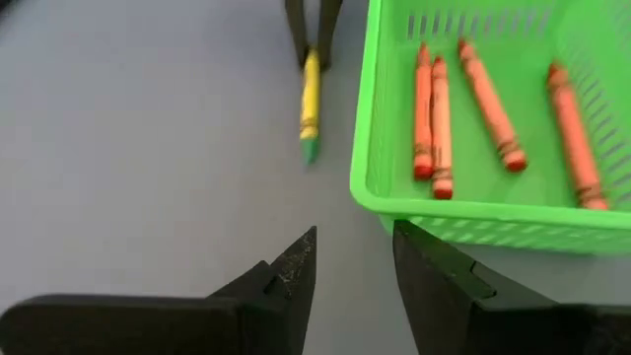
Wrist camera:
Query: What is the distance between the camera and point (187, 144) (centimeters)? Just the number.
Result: 18.7
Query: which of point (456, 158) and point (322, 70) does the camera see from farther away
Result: point (322, 70)
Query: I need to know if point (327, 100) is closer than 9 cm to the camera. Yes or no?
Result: no
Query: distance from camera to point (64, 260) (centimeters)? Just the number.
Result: 16.0
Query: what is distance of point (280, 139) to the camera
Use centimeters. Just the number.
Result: 18.0
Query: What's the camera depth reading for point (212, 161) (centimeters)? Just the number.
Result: 17.9
